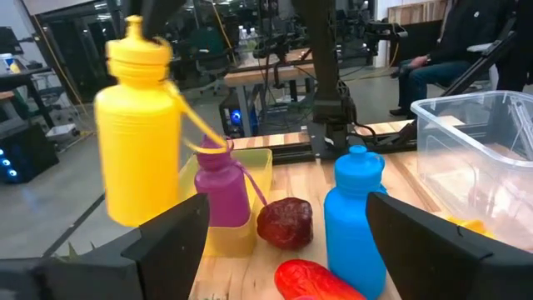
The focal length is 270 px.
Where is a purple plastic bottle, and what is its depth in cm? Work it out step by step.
Position in the image: (219, 179)
Opposite edges: (198, 191), (244, 185)
Apparent size = √((244 - 198)² + (191 - 185)²) = 46 px
Real size ≈ 6.6 cm
Distance from the camera = focal length · real size / apparent size = 270 · 6.6 / 46 = 38.7 cm
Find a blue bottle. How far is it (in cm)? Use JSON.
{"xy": [356, 263], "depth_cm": 29.2}
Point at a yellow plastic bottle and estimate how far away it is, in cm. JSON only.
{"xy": [141, 105], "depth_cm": 22.2}
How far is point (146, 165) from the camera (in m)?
0.239
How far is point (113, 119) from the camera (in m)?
0.223
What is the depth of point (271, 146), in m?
0.720
